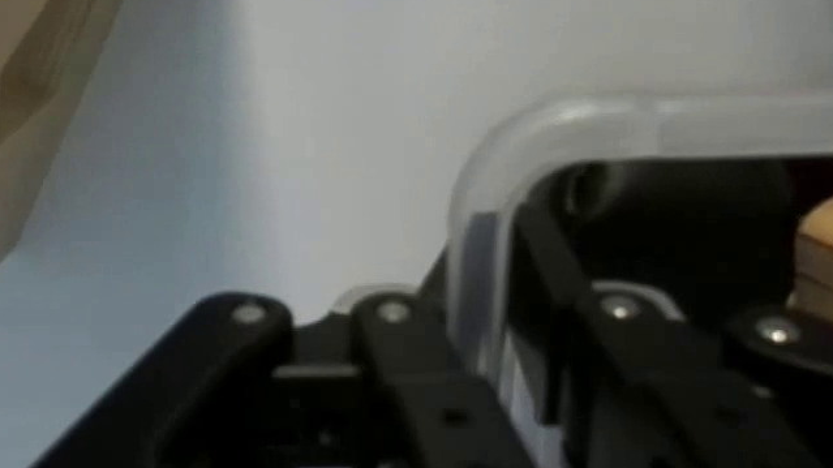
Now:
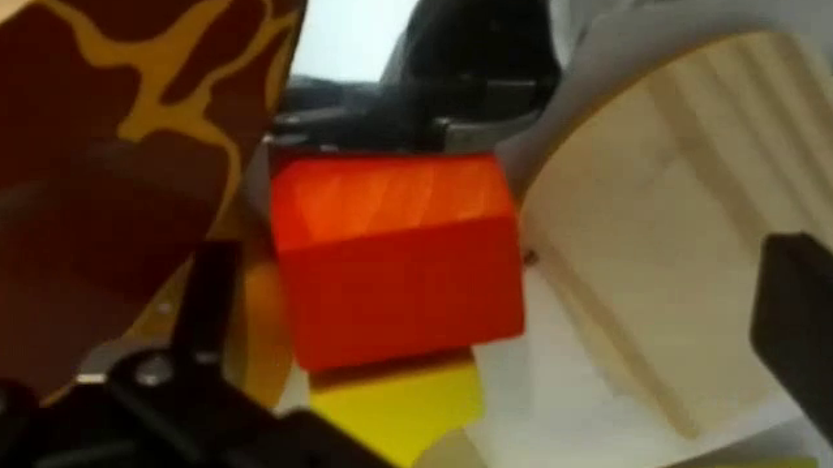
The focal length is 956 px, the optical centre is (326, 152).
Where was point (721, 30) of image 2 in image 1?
out of view
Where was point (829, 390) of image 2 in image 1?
on the gripper
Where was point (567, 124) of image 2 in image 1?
out of view
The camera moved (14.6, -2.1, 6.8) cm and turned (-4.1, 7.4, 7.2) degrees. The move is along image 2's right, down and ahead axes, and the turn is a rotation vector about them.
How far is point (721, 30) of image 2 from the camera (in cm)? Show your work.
In image 1: out of view, so can't triangulate
Estimated depth ≈ 17.6 cm
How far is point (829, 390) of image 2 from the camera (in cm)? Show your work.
In image 1: it moves with the camera, so can't triangulate
Estimated depth ≈ 13.7 cm
